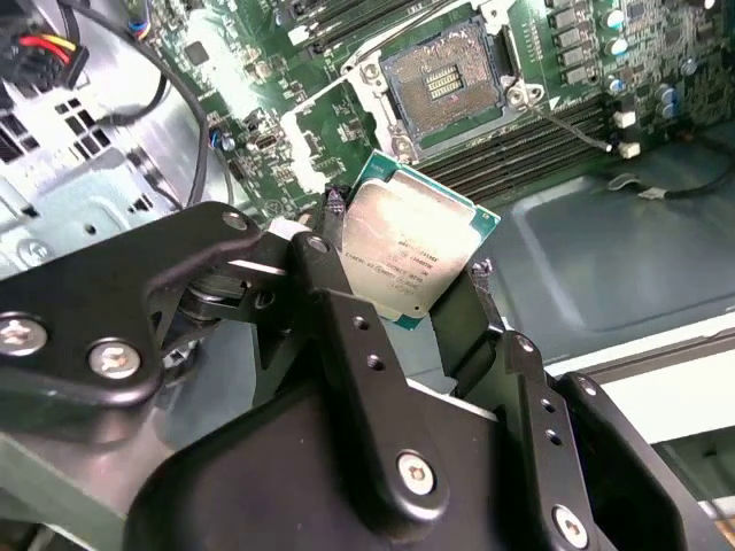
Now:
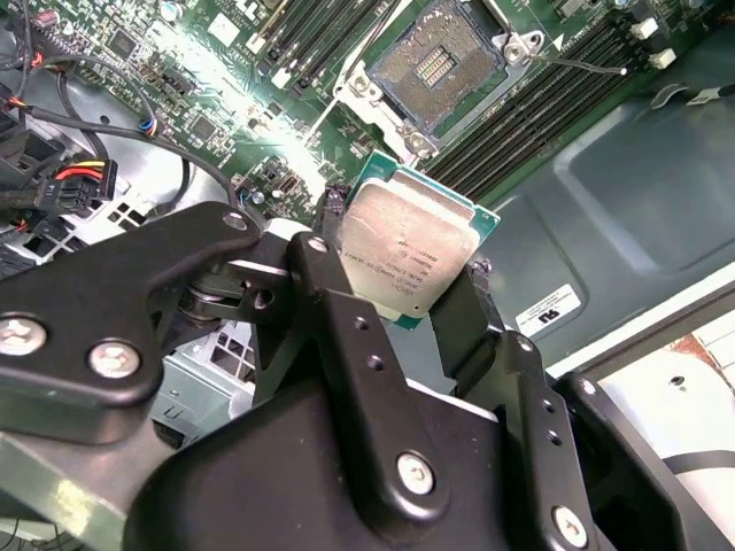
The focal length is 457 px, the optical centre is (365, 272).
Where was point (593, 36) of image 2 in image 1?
[583, 108]
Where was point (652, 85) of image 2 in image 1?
[612, 169]
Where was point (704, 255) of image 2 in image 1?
[625, 324]
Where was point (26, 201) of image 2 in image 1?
out of view
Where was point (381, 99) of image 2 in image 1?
[385, 93]
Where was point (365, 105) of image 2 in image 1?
[369, 92]
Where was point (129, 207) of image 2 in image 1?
[80, 104]
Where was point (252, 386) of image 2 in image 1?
hidden
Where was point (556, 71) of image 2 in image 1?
[544, 127]
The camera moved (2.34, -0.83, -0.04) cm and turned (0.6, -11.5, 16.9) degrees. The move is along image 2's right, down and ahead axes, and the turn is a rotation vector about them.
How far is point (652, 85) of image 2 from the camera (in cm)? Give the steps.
Same point in image 1: (612, 169)
Lens distortion: small
With the camera's turn undone = (612, 169) rotated by (-0.6, 11.5, -16.9) degrees = (696, 70)
Disparity in x = 696 - 652 = 44 px
Pixels from centre = 696 - 365 = 331 px
Depth = (focal length × move right - pixels from centre × move ahead) / disparity = (457 × 2.34 - 331 × (-0.04)) / 44 = (1069.38 - (-13.24)) / 44 = 1082.62 / 44 = 24.6 cm
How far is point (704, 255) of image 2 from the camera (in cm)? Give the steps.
Same point in image 1: (625, 324)
Lens distortion: small
With the camera's turn undone = (625, 324) rotated by (-0.6, 11.5, -16.9) degrees = (769, 232)
Disparity in x = 769 - 704 = 65 px
Pixels from centre = 769 - 365 = 404 px
Depth = (focal length × move right - pixels from centre × move ahead) / disparity = (457 × 2.34 - 404 × (-0.04)) / 65 = (1069.38 - (-16.16)) / 65 = 1085.54 / 65 = 16.7 cm
